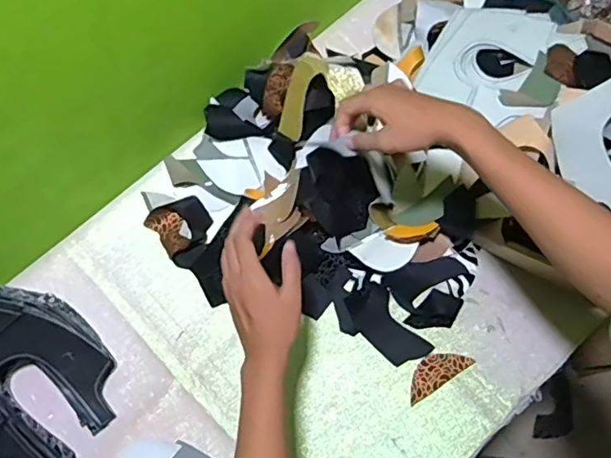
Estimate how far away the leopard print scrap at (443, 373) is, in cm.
71.0
